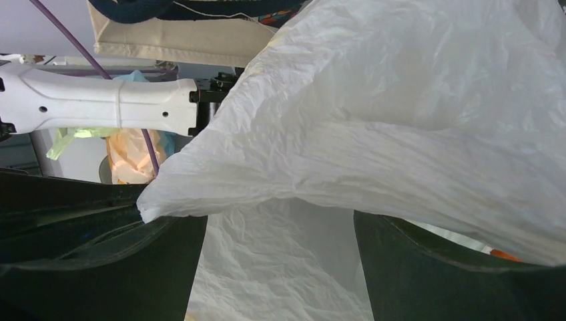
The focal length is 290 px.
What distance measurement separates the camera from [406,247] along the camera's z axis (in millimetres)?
86

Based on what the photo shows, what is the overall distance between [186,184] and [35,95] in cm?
30.4

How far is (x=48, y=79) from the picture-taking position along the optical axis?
0.306 m

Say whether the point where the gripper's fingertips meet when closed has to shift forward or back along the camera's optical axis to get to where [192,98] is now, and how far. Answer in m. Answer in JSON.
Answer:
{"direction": "forward", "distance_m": 0.200}

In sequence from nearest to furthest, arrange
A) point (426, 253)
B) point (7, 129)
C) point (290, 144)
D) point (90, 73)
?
point (426, 253)
point (290, 144)
point (7, 129)
point (90, 73)

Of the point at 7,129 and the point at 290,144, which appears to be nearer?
the point at 290,144

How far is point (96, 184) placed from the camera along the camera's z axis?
12.3 centimetres

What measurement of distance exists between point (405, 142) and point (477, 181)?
2.6cm

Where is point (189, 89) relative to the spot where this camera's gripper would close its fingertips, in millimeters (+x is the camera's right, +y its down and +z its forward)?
(-106, -107, 200)

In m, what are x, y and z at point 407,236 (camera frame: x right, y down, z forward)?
(0.039, 0.023, 0.090)

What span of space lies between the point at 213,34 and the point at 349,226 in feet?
0.965

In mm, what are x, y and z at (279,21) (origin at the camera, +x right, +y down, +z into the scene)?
(-5, -169, 343)

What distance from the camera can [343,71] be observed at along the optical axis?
9.9cm

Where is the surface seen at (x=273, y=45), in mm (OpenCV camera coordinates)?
(-4, -47, 115)

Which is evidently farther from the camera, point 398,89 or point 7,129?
point 7,129

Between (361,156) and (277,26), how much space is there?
0.304 meters

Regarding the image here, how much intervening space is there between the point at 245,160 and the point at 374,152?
1.68 inches

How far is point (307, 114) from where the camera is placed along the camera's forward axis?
3.84 inches

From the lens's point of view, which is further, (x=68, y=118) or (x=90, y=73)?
(x=90, y=73)

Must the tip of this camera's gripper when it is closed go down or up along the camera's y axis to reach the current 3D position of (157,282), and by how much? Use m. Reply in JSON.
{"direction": "down", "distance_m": 0.020}

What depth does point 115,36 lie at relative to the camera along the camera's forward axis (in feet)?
0.803

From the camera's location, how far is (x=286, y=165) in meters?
0.096

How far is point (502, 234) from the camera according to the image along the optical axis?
95mm

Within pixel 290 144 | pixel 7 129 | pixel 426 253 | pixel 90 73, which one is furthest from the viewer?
pixel 90 73

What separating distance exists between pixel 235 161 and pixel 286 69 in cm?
3.7

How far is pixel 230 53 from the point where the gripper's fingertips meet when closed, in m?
0.243

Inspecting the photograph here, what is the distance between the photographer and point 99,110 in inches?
12.66
